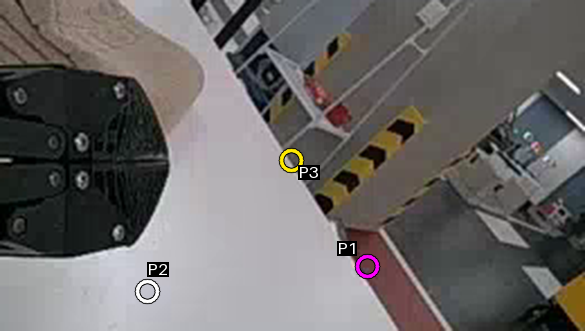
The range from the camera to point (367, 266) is 9 feet.
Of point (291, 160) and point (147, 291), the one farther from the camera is point (291, 160).
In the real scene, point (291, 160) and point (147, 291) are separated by 8 feet, point to point.
